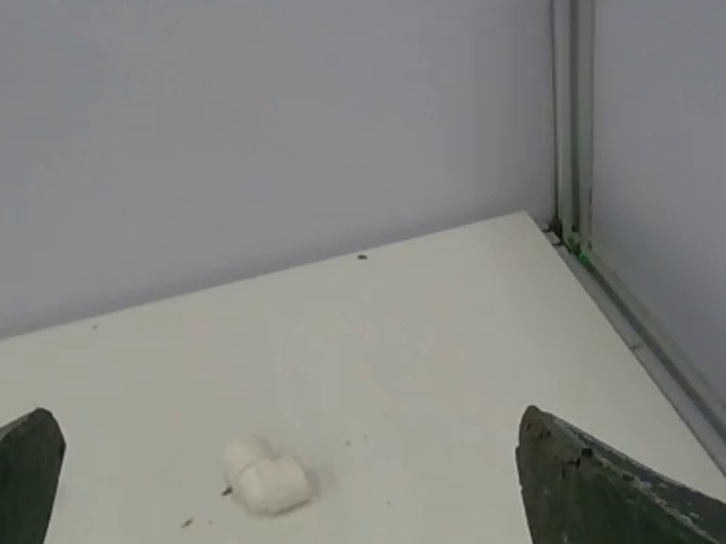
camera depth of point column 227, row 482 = 55.9 cm
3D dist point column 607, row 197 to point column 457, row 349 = 23.1 cm
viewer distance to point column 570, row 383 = 59.1 cm
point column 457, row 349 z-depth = 64.5 cm
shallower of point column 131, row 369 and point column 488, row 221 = point column 131, row 369
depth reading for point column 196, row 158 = 73.0 cm
